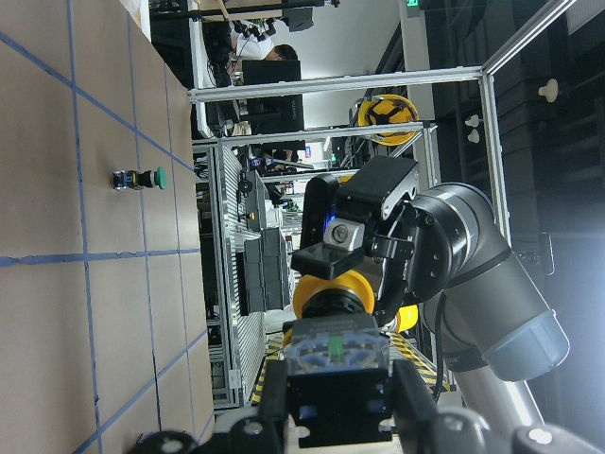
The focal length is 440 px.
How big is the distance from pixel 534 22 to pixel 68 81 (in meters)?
0.985

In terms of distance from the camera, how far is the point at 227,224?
1922 millimetres

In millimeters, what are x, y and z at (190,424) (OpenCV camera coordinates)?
(-273, 465, 1043)

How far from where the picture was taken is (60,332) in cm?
52.7

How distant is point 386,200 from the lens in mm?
219

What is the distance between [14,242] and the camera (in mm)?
457

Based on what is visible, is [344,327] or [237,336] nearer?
[344,327]

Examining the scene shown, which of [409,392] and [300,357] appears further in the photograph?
[300,357]

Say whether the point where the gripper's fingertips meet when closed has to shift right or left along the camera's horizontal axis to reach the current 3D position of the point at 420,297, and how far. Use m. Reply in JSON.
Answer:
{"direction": "right", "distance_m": 0.066}

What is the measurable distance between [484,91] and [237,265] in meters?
1.253

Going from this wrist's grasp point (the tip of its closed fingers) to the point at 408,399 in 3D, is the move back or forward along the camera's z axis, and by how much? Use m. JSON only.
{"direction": "back", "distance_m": 0.039}

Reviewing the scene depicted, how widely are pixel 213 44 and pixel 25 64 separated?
6.027ft

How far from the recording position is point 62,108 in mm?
579

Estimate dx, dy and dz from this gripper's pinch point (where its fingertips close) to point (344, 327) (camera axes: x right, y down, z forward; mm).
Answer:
(3, -19, 9)

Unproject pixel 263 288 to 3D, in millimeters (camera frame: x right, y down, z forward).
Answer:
(-195, 275, 2036)

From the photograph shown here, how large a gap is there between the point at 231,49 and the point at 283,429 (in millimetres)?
2386

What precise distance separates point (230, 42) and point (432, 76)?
4.209 feet

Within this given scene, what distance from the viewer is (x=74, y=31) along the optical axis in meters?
0.630

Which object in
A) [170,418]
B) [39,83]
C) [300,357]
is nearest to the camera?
[300,357]

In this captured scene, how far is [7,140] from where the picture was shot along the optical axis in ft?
1.502

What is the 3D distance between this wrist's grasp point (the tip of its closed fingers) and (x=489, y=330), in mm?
284

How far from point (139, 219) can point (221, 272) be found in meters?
1.056

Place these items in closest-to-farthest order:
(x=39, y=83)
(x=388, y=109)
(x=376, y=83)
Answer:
(x=39, y=83)
(x=376, y=83)
(x=388, y=109)

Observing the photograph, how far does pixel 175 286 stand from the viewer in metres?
1.027

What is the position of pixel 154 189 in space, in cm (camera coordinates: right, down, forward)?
(-32.1, -8.3, 93.6)

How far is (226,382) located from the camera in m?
1.868

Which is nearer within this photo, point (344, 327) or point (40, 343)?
point (344, 327)
